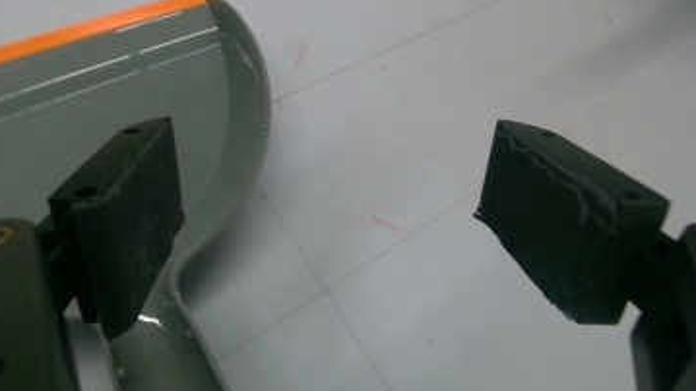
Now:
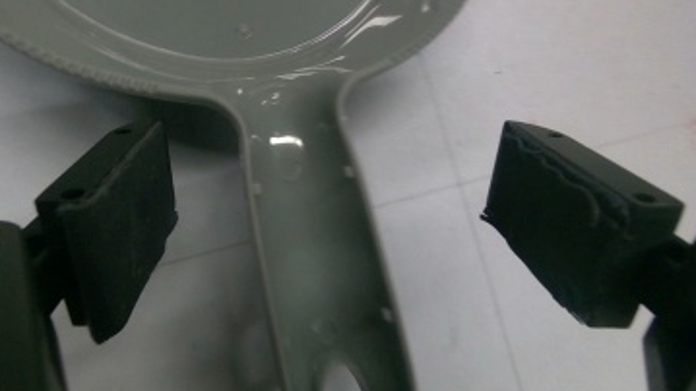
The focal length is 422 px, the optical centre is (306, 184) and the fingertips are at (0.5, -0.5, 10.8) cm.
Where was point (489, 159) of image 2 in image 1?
[345, 262]
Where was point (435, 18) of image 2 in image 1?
[241, 174]
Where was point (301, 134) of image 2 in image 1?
[155, 313]
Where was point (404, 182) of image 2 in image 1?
[278, 307]
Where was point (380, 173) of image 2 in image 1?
[257, 306]
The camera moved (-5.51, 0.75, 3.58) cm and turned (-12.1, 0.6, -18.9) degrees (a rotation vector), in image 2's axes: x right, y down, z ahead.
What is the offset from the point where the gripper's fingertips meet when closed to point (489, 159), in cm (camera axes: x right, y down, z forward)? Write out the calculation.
Same point in image 1: (345, 262)
Lens distortion: small
Corrected for the turn = (345, 262) rotated by (12.1, -0.6, 18.9) degrees = (328, 181)
Disparity in x = 328 − 489 = -161 px
Pixels from centre = 328 − 306 = 22 px
Depth = (focal length × move right − pixels from centre × move ahead) / disparity = (422 × (-5.51) − 22 × 3.58) / (-161) = (-2325.22 − 78.76) / (-161) = -2403.98 / (-161) = 14.9 cm
Right of the camera = (x − centre x) × depth / focal length = (489 − 306) × 14.9 / 422 = 6.5 cm
Down from the camera = (y − centre y) × depth / focal length = (159 − 184) × 14.9 / 422 = -0.9 cm
Offset = (right, down, depth) − fingertips = (6.5, -0.9, 14.9) − (0.5, -0.5, 10.8) = (6.0, -0.4, 4.1) cm
Between the fingers? no
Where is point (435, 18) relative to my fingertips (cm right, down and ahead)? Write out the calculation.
Same point in image 1: (241, 174)
Lens distortion: small
Corrected for the turn = (241, 174) rotated by (12.1, -0.6, 18.9) degrees = (256, 62)
Disparity in x = 256 − 435 = -179 px
Pixels from centre = 256 − 306 = -50 px
Depth = (focal length × move right − pixels from centre × move ahead) / disparity = (422 × (-5.51) − (-50) × 3.58) / (-179) = (-2325.22 − (-179)) / (-179) = -2146.22 / (-179) = 12.0 cm
Right of the camera = (x − centre x) × depth / focal length = (435 − 306) × 12.0 / 422 = 3.7 cm
Down from the camera = (y − centre y) × depth / focal length = (18 − 184) × 12.0 / 422 = -4.7 cm
Offset = (right, down, depth) − fingertips = (3.7, -4.7, 12.0) − (0.5, -0.5, 10.8) = (3.2, -4.2, 1.2) cm
Between the fingers? no
